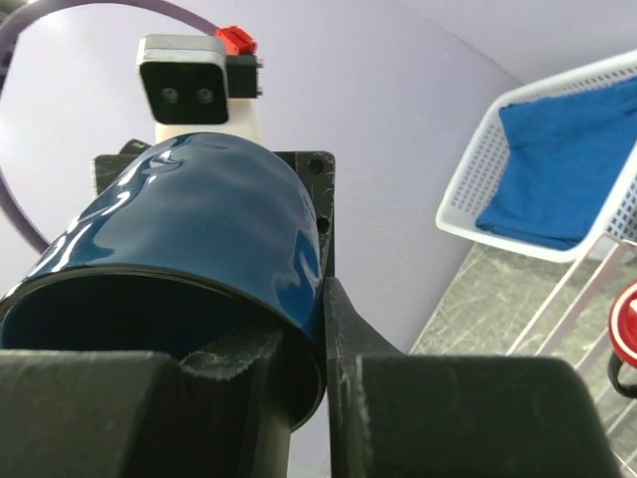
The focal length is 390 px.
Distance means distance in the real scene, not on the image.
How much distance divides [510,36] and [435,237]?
1.237ft

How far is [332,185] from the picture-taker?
0.209 meters

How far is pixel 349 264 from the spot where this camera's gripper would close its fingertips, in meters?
0.648

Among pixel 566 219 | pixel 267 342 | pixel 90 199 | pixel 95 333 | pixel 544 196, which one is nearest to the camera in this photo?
pixel 267 342

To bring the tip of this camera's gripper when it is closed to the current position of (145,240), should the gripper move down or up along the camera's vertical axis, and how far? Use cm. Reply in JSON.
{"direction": "up", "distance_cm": 1.8}

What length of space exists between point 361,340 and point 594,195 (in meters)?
0.539

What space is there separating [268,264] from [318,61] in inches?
25.97

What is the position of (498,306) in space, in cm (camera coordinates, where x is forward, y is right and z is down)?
(63.5, 28.1, 11.3)

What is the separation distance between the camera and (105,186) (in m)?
0.193

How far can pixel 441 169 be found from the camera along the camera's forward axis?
0.768 meters

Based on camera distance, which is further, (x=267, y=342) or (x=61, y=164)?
(x=61, y=164)

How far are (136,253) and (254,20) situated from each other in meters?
0.682

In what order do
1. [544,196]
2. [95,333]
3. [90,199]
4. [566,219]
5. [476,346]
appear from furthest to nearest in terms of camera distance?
[90,199], [476,346], [544,196], [566,219], [95,333]

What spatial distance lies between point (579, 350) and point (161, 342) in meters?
0.505

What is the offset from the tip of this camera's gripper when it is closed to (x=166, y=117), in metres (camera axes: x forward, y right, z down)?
(0.066, -0.083, -0.085)

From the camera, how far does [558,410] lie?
0.101ft

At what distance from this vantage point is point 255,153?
143 millimetres

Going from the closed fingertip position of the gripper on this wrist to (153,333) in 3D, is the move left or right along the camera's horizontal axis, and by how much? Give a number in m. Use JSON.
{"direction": "left", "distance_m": 0.063}

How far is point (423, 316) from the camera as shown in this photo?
847 millimetres

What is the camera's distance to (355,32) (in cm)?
68.3

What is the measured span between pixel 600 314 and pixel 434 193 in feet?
1.236

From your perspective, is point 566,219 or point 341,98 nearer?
point 566,219

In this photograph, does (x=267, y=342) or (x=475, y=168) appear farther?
(x=475, y=168)

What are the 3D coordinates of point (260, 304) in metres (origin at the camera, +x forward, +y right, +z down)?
(0.097, -0.016, 0.017)

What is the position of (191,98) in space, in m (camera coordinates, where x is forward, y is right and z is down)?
(0.208, -0.072, -0.074)

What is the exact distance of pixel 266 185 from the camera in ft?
0.438

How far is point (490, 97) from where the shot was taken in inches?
29.29
